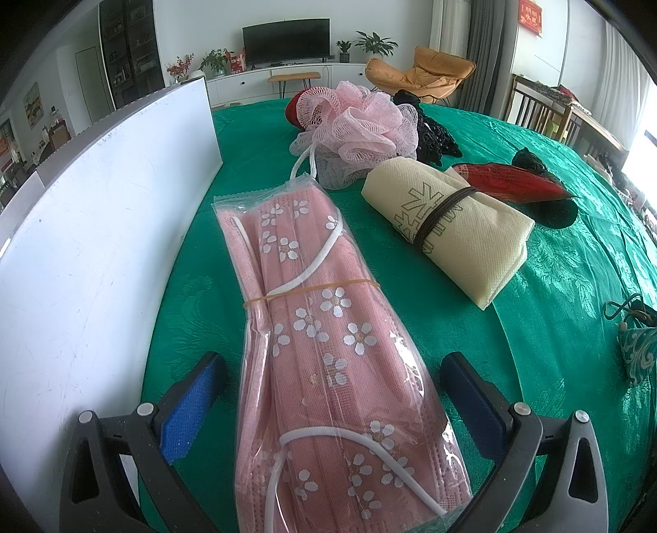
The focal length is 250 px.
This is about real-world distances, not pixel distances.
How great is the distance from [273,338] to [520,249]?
127 mm

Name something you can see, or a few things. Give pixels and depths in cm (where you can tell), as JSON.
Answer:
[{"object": "tan lounge chair", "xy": [427, 76], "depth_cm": 128.9}, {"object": "dark television", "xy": [286, 40]}, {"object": "white cabinet", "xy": [263, 83], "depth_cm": 185.6}, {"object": "green-clothed counter", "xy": [554, 328]}]

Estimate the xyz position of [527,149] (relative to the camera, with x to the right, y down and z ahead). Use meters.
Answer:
(0.216, -0.146, 0.187)

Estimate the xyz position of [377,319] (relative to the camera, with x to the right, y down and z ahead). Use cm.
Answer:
(1.7, 1.4, 9.1)

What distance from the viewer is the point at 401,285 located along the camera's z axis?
0.434 ft

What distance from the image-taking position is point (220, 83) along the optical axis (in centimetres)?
177.9

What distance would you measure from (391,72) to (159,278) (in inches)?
81.09

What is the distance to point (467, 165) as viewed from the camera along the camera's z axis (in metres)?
0.16

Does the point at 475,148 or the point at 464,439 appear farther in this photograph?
the point at 475,148

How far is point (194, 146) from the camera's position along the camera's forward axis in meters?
0.16

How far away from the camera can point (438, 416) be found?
7.4 cm

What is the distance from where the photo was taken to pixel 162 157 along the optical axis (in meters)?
0.12

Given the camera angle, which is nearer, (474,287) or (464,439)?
(464,439)

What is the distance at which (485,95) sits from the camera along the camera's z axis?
1.49 m

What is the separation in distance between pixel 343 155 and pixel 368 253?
69mm

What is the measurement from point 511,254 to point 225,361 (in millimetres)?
149

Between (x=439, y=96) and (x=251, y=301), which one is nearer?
(x=251, y=301)

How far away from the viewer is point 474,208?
0.12 metres
